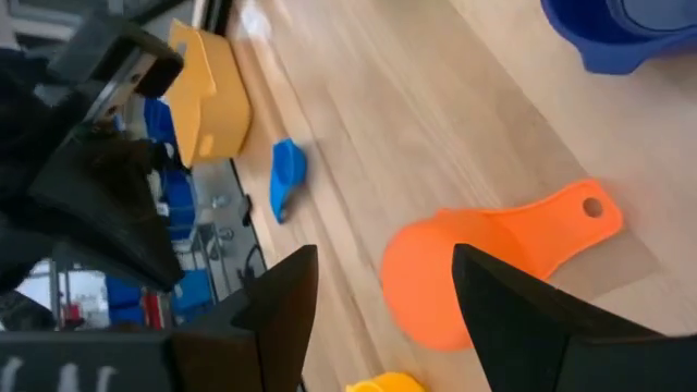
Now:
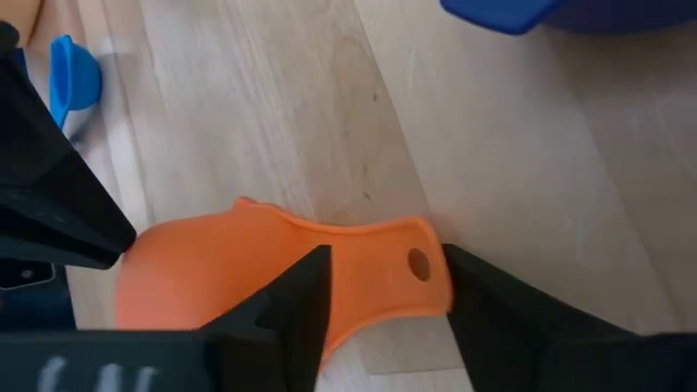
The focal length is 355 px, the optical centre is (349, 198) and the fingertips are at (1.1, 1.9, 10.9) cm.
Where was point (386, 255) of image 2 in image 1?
[566, 210]
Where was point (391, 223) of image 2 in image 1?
[566, 188]
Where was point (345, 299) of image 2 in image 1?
[542, 250]
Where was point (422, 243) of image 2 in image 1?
[592, 193]
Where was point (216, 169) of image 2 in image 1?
[414, 197]
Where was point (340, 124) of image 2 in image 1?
[511, 146]
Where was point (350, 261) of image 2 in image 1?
[541, 225]
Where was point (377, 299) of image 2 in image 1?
[567, 242]
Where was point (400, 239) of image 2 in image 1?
[575, 196]
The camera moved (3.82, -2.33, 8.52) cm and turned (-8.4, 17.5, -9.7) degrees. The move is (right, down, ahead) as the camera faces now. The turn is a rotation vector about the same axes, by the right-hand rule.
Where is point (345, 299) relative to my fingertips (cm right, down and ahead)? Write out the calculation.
In image 1: (542, 250)
Lens distortion: small
With the camera's turn undone = (542, 250) rotated by (8.4, -17.5, 9.7) degrees = (411, 214)
Disparity in y = 214 - 299 = -85 px
Pixels from centre = 214 - 198 = 16 px
Depth = (focal length * move down - pixels from centre * move ahead) / disparity = (355 * (-2.33) - 16 * 8.52) / (-85) = (-827.15 - 136.32) / (-85) = -963.47 / (-85) = 11.3 cm
Right of the camera = (x - centre x) * depth / focal length = (345 - 349) * 11.3 / 355 = -0.1 cm
Down from the camera = (y - centre y) * depth / focal length = (299 - 198) * 11.3 / 355 = 3.2 cm
Offset = (right, down, depth) - fingertips = (-0.1, 3.2, 11.3) - (1.1, 1.9, 10.9) = (-1.2, 1.3, 0.4) cm
Would the fingertips close on that exact spot? maybe
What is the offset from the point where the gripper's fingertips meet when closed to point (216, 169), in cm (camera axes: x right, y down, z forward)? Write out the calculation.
In image 1: (414, 197)
Lens distortion: small
With the camera's turn undone = (414, 197) rotated by (8.4, -17.5, 9.7) degrees = (309, 146)
Disparity in x = 309 - 216 = 93 px
Pixels from centre = 309 - 349 = -40 px
Depth = (focal length * move right - pixels from centre * move ahead) / disparity = (355 * 3.82 - (-40) * 8.52) / 93 = (1356.1 - (-340.8)) / 93 = 1696.9 / 93 = 18.2 cm
Right of the camera = (x - centre x) * depth / focal length = (216 - 349) * 18.2 / 355 = -6.8 cm
Down from the camera = (y - centre y) * depth / focal length = (169 - 198) * 18.2 / 355 = -1.5 cm
Offset = (right, down, depth) - fingertips = (-6.8, -1.5, 18.2) - (1.1, 1.9, 10.9) = (-7.9, -3.4, 7.3) cm
Would the fingertips close on that exact spot? no
